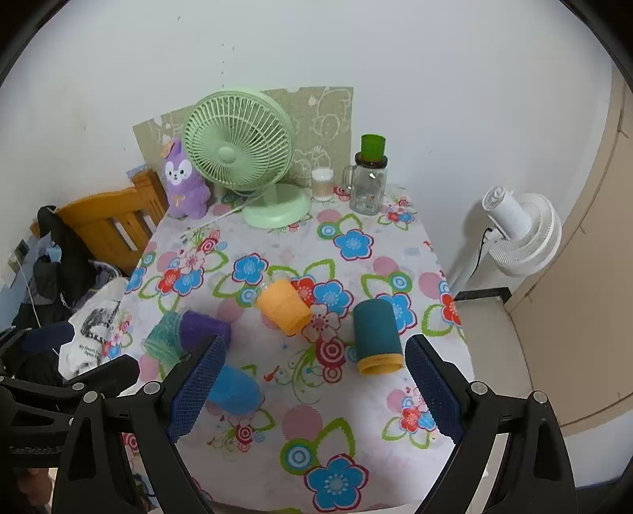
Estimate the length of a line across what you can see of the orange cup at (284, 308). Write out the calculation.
True size ~ 6.4 cm
Opposite edges: (268, 321), (300, 296)
Size in the image = sqrt((300 - 268)**2 + (321 - 296)**2) = 41 px
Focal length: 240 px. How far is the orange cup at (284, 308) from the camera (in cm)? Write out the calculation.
Depth = focal length * true size / size in the image = 240 * 6.4 / 41 = 37.5 cm
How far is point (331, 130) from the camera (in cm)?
53.7
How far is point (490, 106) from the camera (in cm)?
42.5
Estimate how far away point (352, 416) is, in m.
0.298
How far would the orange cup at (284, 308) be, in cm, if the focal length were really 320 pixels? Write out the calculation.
Depth = focal length * true size / size in the image = 320 * 6.4 / 41 = 50.0 cm
